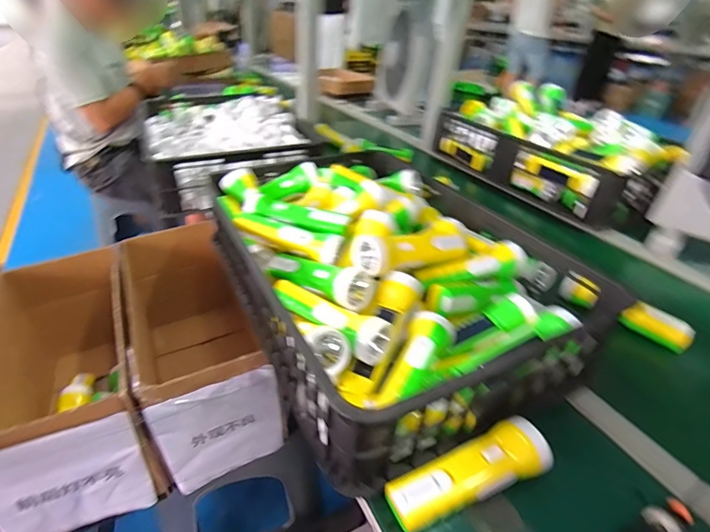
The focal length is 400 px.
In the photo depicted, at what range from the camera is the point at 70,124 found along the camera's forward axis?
54.64 inches

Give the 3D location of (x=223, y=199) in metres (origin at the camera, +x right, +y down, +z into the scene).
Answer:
(-0.244, -0.122, 0.724)

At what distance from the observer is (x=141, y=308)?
35.81 inches

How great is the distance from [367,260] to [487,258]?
0.635 ft

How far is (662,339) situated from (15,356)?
3.895 feet

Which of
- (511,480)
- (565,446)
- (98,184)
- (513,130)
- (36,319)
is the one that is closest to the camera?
(511,480)

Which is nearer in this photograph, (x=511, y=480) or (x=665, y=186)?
(x=511, y=480)

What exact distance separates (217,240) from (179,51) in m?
1.565

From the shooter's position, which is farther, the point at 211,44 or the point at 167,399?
the point at 211,44

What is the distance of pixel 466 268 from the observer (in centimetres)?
60.9

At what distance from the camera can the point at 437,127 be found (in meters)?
1.365

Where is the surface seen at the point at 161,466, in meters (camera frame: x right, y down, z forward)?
(-0.300, 0.309, 0.598)

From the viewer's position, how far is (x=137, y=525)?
993mm

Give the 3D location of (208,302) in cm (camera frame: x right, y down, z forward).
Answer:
(-37.6, 9.2, 100.0)

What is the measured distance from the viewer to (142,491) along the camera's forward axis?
589 millimetres

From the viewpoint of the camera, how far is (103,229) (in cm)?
166.6

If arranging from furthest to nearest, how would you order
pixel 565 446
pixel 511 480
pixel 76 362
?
pixel 76 362 → pixel 565 446 → pixel 511 480

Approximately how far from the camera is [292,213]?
63.5cm

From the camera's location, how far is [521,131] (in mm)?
1163

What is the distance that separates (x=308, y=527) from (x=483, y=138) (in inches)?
42.64

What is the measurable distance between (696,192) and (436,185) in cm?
51.3

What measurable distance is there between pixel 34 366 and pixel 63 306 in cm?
16.5

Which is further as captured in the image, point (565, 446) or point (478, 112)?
point (478, 112)
